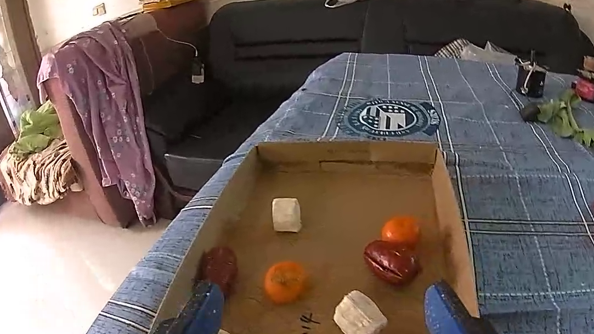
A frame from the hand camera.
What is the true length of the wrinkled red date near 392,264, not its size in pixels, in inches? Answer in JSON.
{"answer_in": 1.8}
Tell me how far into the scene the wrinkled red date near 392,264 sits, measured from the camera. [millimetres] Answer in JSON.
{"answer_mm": 238}
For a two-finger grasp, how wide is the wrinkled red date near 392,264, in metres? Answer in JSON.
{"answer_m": 0.029}
